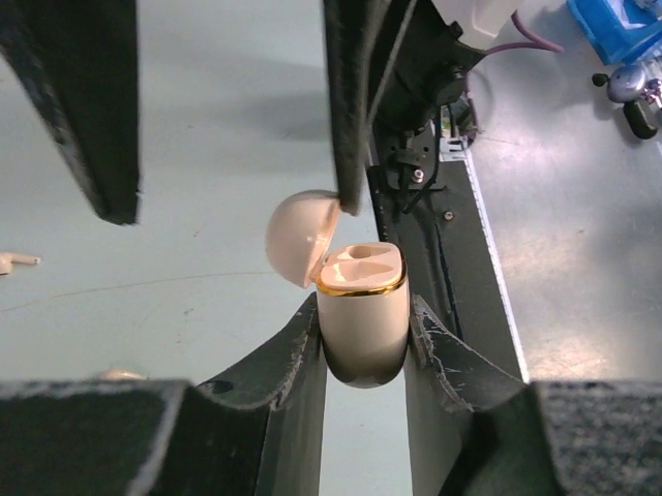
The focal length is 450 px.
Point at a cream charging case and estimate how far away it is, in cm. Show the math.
Pixel: (357, 274)
Endpoints: (299, 194), (399, 370)
Apparent size = sqrt((399 - 299)^2 + (370 - 194)^2) = 202 px
Physical size: about 5.0 cm
Depth = focal length * physical size / apparent size = 450 * 5.0 / 202 = 11.1 cm
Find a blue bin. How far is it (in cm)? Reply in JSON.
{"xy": [637, 33], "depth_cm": 63.0}
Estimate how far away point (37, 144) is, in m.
0.380
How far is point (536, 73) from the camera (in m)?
0.622
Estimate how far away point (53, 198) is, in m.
0.369
